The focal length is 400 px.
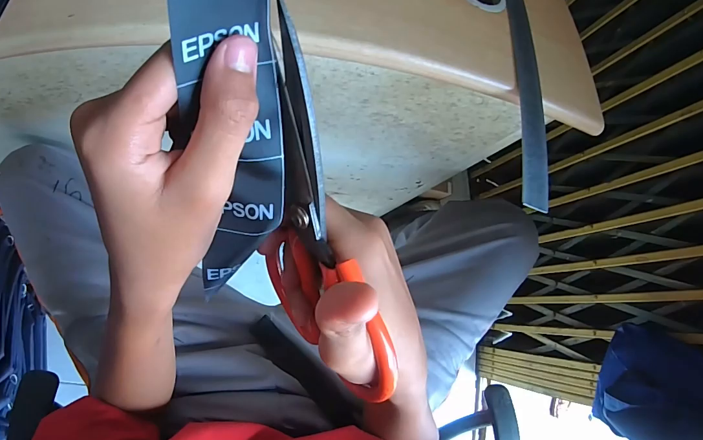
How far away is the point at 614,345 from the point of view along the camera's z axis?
1.856 feet

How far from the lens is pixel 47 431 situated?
21.8 cm

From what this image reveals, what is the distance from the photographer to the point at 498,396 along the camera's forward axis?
1.505ft

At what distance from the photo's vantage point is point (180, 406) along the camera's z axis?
330mm

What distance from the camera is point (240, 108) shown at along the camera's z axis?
12.7 centimetres

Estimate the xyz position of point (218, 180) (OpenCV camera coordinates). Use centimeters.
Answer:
(-4.8, -1.5, 13.9)

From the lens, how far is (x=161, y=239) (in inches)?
5.72

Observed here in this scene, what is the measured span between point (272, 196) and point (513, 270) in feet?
1.42

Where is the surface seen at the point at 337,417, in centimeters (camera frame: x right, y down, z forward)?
(-0.9, 20.3, 37.7)

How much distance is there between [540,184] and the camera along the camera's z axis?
29.3cm

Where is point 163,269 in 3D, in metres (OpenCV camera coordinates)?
(-0.082, 0.021, 0.160)

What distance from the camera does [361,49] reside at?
0.28 m

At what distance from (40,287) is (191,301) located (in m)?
0.18

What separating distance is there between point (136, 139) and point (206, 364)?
1.001 feet

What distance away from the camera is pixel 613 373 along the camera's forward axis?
20.16 inches

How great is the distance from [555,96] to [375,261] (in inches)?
10.52
